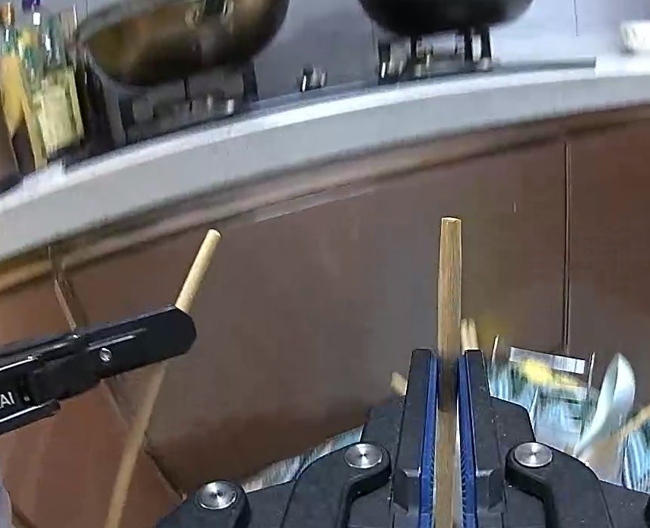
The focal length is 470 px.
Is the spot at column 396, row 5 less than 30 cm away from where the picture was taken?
Nope
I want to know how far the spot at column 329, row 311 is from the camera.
48.4 cm
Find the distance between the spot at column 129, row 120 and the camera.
64.5 cm
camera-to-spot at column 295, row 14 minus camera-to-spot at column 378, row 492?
81.0 cm
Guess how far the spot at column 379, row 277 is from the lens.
48.5 cm
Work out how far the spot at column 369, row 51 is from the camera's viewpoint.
94.7 cm
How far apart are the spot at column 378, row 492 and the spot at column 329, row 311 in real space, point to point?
40.8 cm
